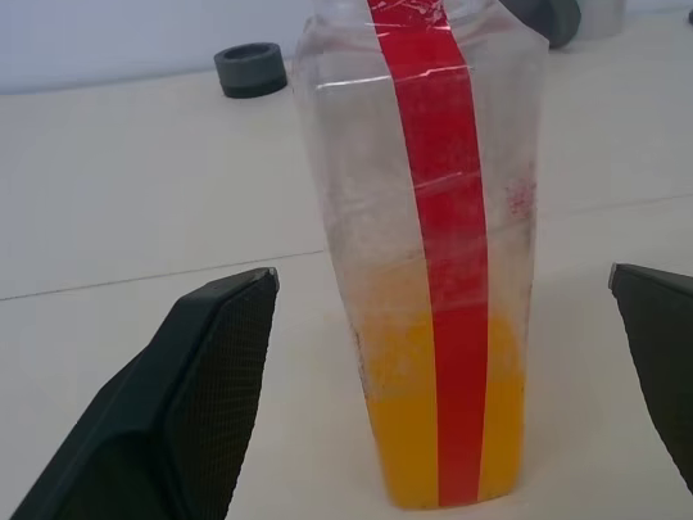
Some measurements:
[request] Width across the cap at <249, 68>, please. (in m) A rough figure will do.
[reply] 0.06
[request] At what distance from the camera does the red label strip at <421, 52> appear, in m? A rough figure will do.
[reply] 0.09
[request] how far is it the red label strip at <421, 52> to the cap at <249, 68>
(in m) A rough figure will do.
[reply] 0.42
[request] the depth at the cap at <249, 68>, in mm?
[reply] 461
